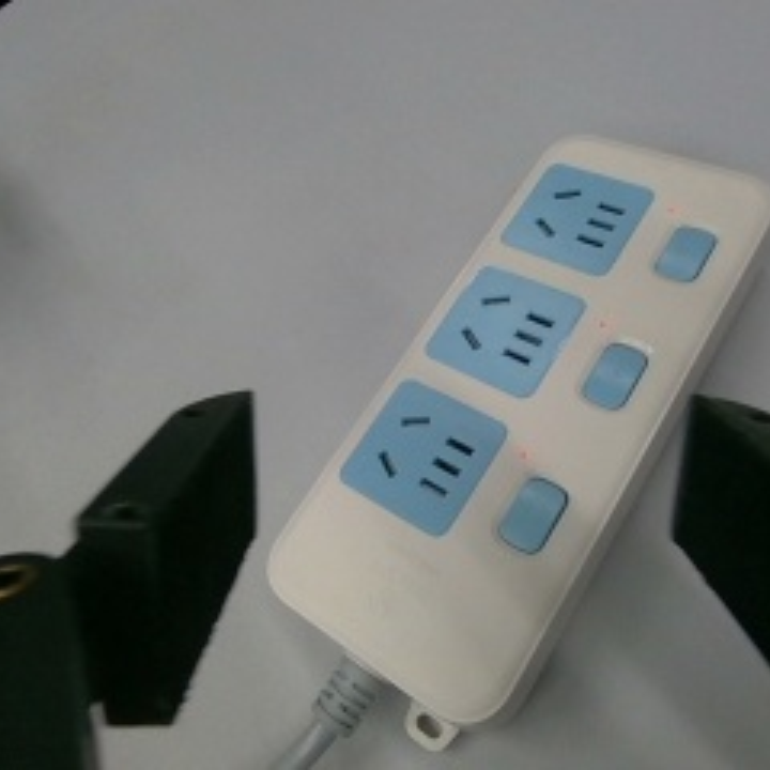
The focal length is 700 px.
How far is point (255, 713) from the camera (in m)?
0.191
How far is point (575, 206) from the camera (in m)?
0.204
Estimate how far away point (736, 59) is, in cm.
25.1
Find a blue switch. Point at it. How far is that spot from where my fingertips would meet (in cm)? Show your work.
Where the fingertips would meet: at (451, 425), depth ≈ 11.2 cm
Blue switch: at (614, 373), depth ≈ 17.7 cm
Forward = object depth - fingertip depth = 17.7 - 11.2 = 6.5 cm
Right of the fingertips ≈ 4.6 cm
Down from the fingertips ≈ -0.9 cm
Distance = √(forward² + right² + down²) = √(6.5² + 4.6² + (-0.9)²) = 8.0 cm
